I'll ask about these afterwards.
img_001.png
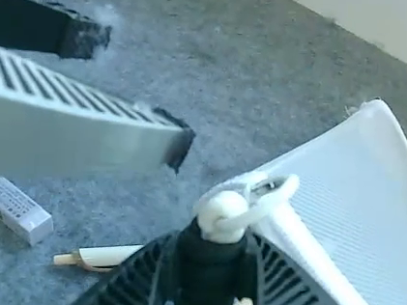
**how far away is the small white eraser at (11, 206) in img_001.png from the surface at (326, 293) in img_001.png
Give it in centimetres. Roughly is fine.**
20

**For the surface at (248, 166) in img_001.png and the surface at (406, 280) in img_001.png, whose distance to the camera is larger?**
surface at (248, 166) in img_001.png

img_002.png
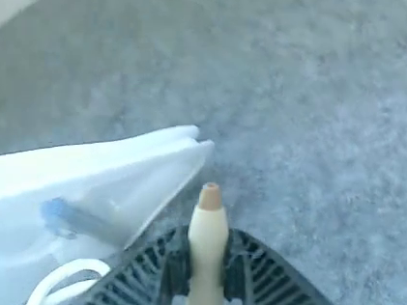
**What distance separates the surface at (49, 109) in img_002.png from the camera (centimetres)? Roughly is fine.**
44

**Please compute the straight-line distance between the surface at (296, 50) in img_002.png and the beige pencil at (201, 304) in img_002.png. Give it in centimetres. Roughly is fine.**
20

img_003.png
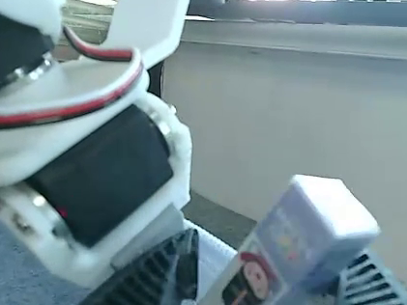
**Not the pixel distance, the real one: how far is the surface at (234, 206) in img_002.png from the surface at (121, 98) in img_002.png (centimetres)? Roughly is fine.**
16

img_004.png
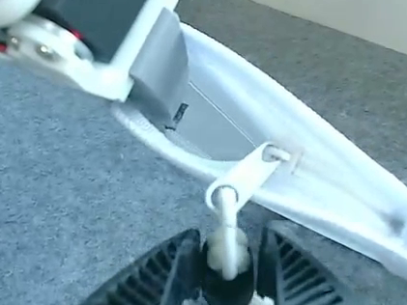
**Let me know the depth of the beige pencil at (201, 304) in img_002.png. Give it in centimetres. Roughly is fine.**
13

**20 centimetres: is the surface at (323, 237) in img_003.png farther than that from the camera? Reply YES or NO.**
NO.

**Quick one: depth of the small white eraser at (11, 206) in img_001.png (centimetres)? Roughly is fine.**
25

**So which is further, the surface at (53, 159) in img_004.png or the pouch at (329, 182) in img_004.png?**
surface at (53, 159) in img_004.png

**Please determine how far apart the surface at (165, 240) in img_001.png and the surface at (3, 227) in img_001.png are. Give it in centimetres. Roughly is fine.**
17

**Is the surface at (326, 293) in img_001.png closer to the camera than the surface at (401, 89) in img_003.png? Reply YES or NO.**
YES.

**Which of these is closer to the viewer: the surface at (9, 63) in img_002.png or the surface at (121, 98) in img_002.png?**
surface at (121, 98) in img_002.png

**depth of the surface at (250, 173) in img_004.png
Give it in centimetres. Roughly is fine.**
11

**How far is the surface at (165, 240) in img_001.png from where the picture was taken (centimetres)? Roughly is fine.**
12

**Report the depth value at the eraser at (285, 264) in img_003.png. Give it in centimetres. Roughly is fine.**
10

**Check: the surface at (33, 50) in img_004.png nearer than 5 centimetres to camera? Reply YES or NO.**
NO.

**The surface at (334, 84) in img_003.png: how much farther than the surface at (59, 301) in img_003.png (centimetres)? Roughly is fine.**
13

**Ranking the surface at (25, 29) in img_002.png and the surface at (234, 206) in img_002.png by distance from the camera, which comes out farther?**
surface at (25, 29) in img_002.png

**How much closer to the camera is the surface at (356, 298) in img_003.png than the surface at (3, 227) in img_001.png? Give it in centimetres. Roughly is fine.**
16

